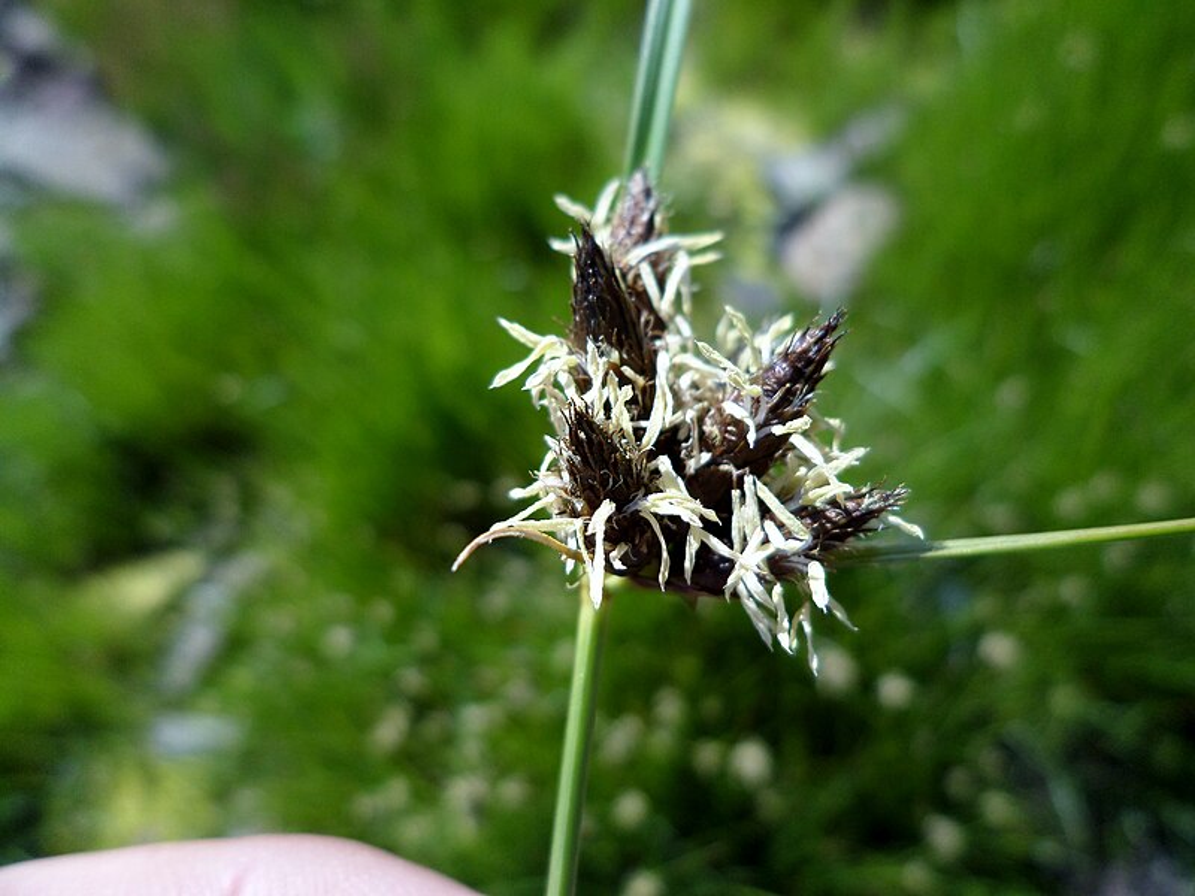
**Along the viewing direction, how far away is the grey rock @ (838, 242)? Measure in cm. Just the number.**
68.6

